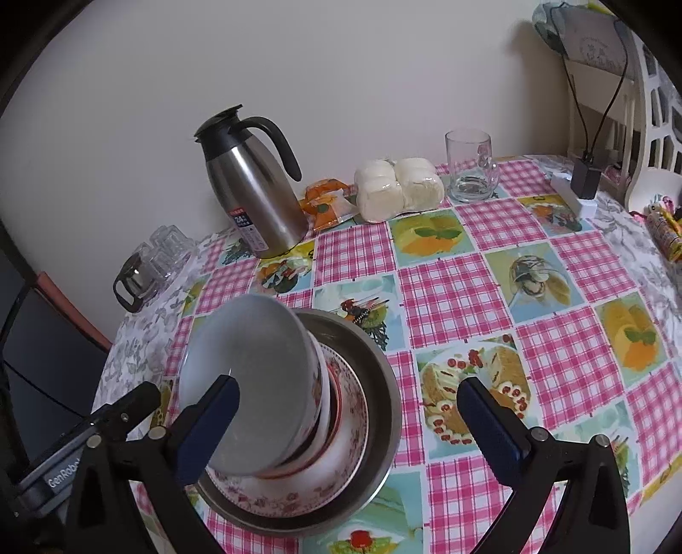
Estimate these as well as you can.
the surface at [480, 154] → the surface at [160, 367] length	66.0 centimetres
the surface at [264, 444] z-depth	11.7 centimetres
the surface at [195, 164] depth from viewpoint	50.3 centimetres
distance from camera to the surface at [160, 367]	38.5 centimetres
true distance the surface at [195, 164] to the surface at [264, 444]	65.0 centimetres
